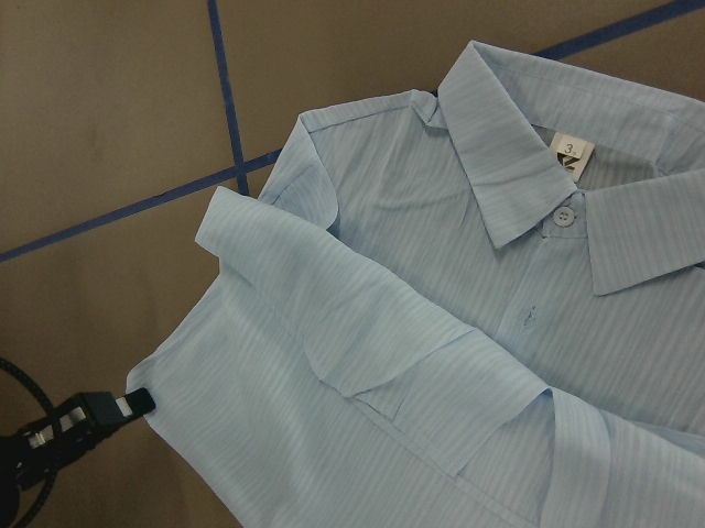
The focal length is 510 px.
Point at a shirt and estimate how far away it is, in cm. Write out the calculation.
Location: (446, 187)
Endpoints: (479, 327), (551, 60)
Size in the image = √((551 − 479)² + (327 − 60)²) = 277 px
True size ≈ 17.8 cm
Distance from the camera = focal length × true size / size in the image = 510 × 17.8 / 277 = 32.8 cm
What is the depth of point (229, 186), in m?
0.436
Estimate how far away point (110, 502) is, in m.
0.484
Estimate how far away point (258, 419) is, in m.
0.390
